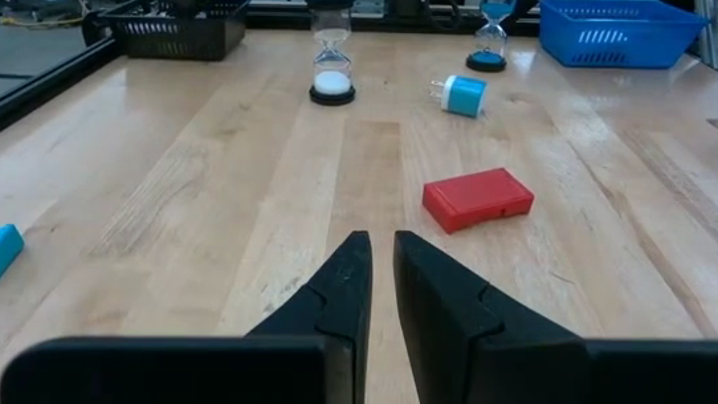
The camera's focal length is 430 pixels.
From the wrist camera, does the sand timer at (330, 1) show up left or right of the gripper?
left
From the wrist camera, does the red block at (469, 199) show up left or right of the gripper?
right
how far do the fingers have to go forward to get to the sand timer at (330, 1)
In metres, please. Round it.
about 0.30 metres
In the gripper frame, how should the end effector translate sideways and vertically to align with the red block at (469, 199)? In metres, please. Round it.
right: 0.07 metres, then down: 0.05 metres
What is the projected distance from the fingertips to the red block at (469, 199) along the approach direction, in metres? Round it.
about 0.15 metres
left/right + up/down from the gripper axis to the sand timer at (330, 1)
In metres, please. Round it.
left: 0.02 metres, then up: 0.07 metres
